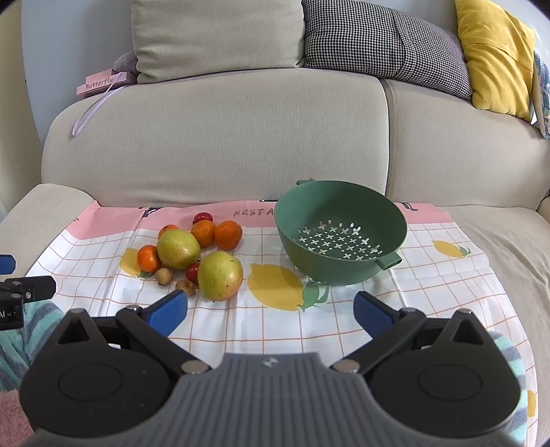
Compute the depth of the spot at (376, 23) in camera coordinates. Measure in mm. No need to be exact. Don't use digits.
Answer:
Four hundred forty-two millimetres.
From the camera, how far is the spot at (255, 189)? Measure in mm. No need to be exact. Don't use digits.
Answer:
Five hundred sixty-one millimetres.
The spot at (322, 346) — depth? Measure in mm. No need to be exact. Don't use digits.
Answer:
Two hundred ninety-five millimetres.
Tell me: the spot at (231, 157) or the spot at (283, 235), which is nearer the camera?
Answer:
The spot at (283, 235).
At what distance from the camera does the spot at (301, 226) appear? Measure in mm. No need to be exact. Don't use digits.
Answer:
Four hundred forty-eight millimetres.
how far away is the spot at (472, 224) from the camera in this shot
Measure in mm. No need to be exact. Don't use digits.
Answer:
Four hundred sixty-eight millimetres.
